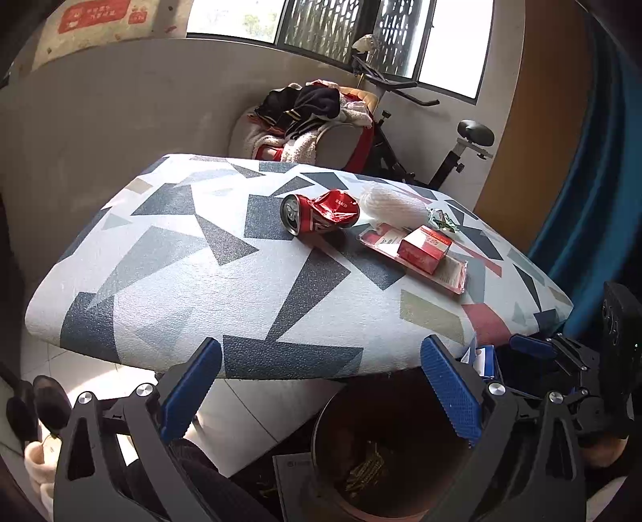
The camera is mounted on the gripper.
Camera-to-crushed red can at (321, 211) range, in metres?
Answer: 0.32 m
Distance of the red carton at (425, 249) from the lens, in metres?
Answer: 0.30 m
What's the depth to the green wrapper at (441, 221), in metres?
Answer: 0.46 m
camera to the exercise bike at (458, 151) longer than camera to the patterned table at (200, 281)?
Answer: yes
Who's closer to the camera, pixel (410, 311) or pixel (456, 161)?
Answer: pixel (410, 311)
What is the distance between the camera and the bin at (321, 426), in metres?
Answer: 0.28 m
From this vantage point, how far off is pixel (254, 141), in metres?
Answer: 1.02 m
